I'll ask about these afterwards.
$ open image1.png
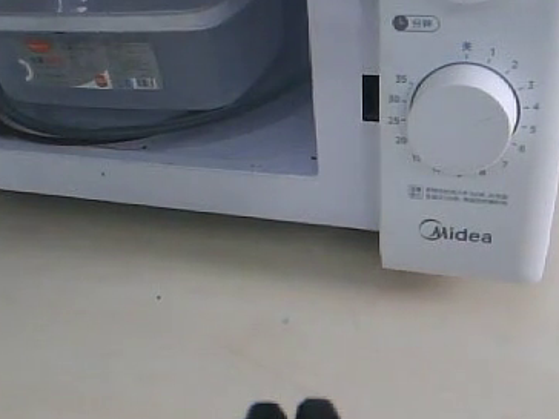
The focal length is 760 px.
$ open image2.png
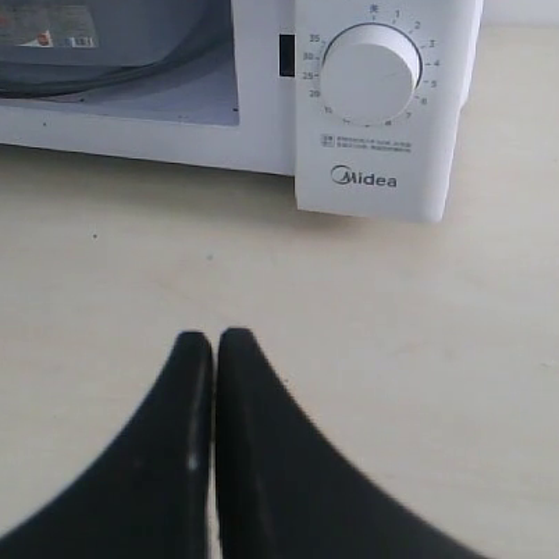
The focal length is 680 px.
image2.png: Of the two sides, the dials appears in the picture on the right.
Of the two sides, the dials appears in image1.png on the right.
